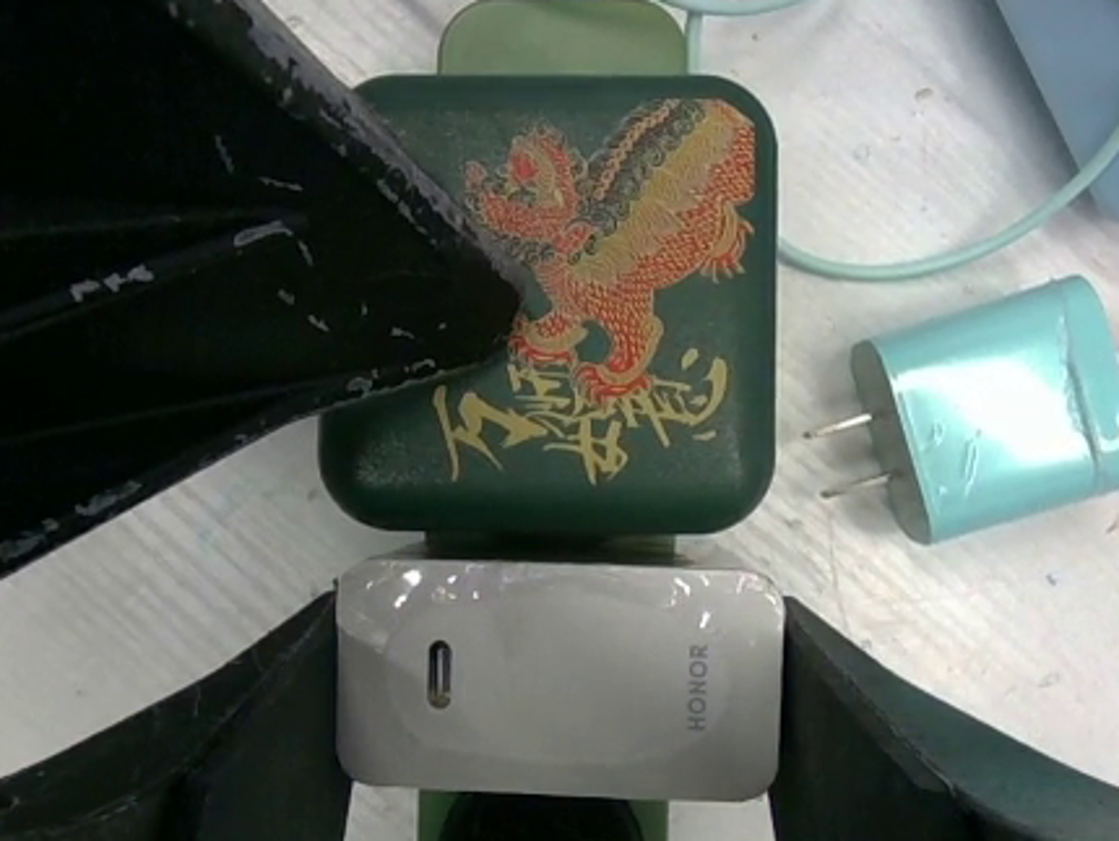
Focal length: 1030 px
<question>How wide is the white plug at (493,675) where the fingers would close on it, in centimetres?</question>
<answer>2.8 cm.</answer>
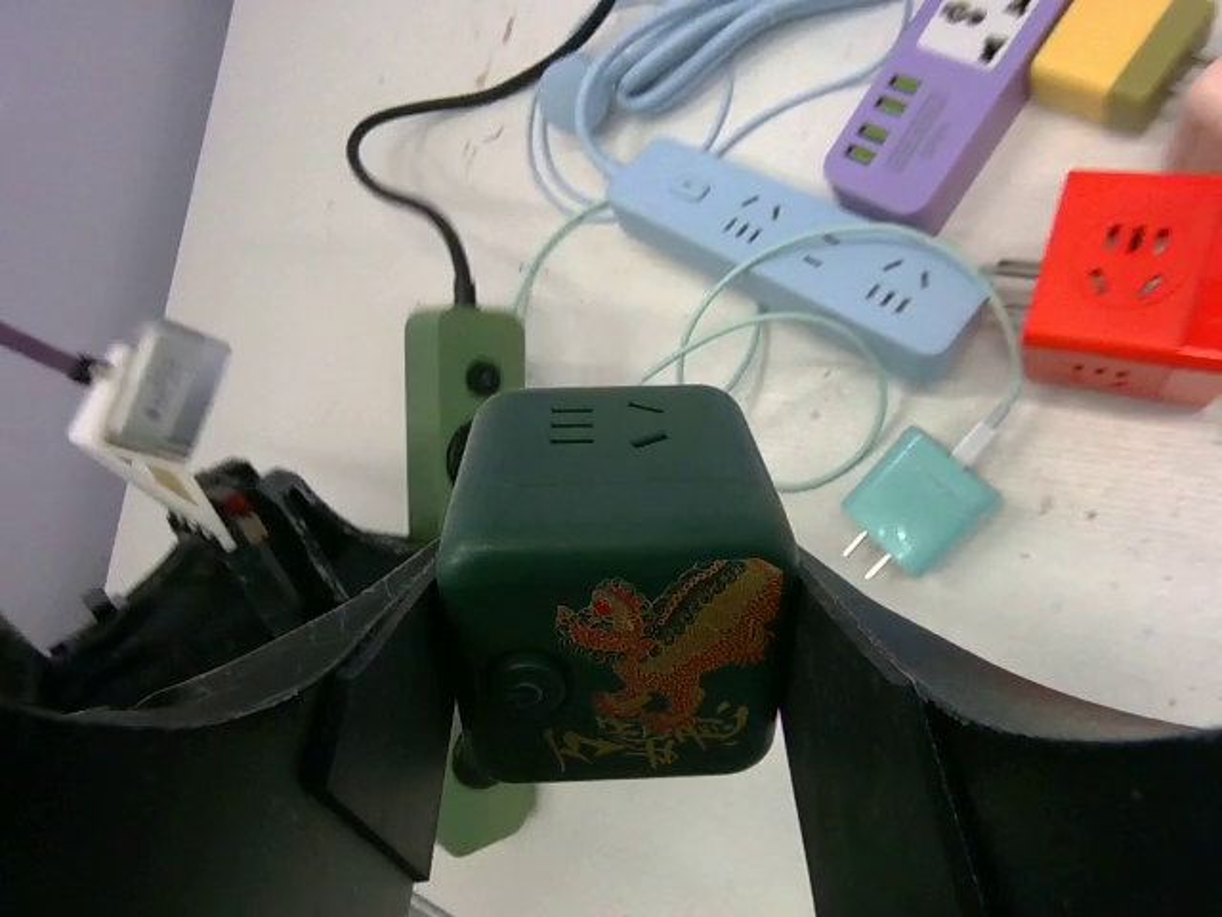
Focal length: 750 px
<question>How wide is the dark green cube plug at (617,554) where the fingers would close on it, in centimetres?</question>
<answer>5.3 cm.</answer>
